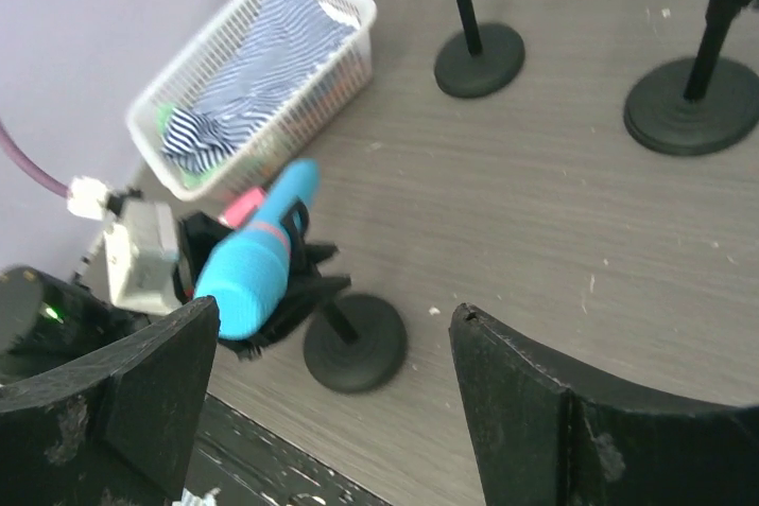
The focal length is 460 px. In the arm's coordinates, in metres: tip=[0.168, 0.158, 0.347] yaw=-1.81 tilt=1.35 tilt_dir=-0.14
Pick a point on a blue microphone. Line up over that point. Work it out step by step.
Blue microphone: at (245, 272)
Spot straight below the gripper: (488, 420)
Gap right in the picture ≈ -0.069 m
Gap up in the picture ≈ 0.045 m
Picture right, in the arm's axes = (cos(yaw), sin(yaw)) = (cos(-1.81), sin(-1.81)) = (-0.237, -0.972)
Picture up, in the arm's axes = (-sin(yaw), cos(yaw)) = (0.972, -0.237)
Move = gap right × picture right + gap up × picture up = -0.069 × (-0.237, -0.972) + 0.045 × (0.972, -0.237) = (0.060, 0.056) m
Goal = tip + move = (0.168, 0.158) + (0.060, 0.056) = (0.228, 0.214) m
Distance to move = √(0.060² + 0.056²) = 0.082 m
Lined up before moving (within 0.02 m)? 0.082 ≥ 0.02, so no
